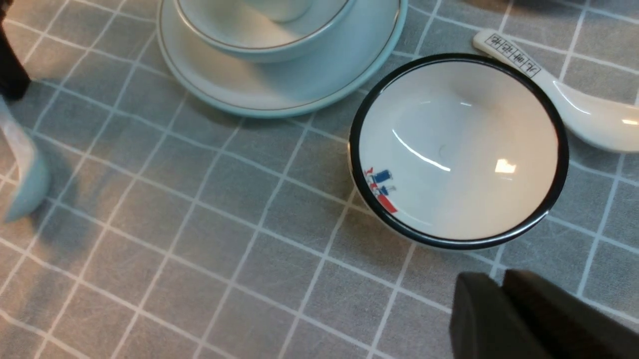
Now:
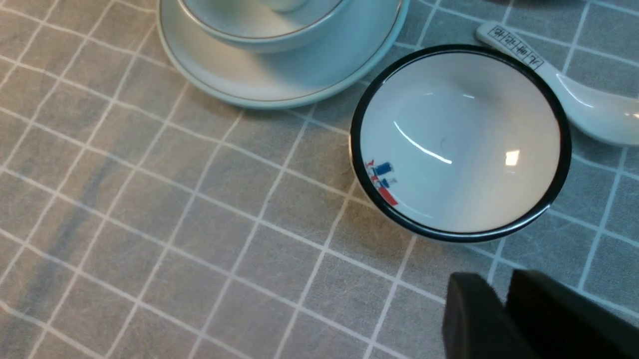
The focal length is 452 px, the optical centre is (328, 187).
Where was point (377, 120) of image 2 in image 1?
[376, 129]
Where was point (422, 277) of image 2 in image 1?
[421, 285]
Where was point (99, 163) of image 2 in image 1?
[99, 172]
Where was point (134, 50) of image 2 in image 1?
[134, 59]
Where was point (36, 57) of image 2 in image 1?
[37, 68]
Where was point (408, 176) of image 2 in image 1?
[407, 183]
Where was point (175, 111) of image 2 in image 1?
[175, 120]
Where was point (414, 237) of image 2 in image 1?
[413, 244]
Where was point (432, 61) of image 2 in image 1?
[430, 69]
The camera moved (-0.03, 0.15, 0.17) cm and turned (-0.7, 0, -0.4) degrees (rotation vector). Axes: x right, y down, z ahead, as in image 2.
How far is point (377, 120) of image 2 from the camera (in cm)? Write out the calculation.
Same point in image 1: (376, 129)
Lens distortion: small
Without the rotation = (376, 129) rotated by (0.7, 0, 0.4) degrees = (377, 124)
Disparity in y = 124 - 120 = 4 px, too small to triangulate
Depth by eye ~ 26.2 cm
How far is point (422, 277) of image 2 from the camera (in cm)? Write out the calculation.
Same point in image 1: (421, 285)
Lens distortion: small
Without the rotation = (421, 285) rotated by (0.7, 0, 0.4) degrees = (420, 280)
Disparity in y = 280 - 277 = 3 px, too small to triangulate
Depth by eye ~ 27.6 cm
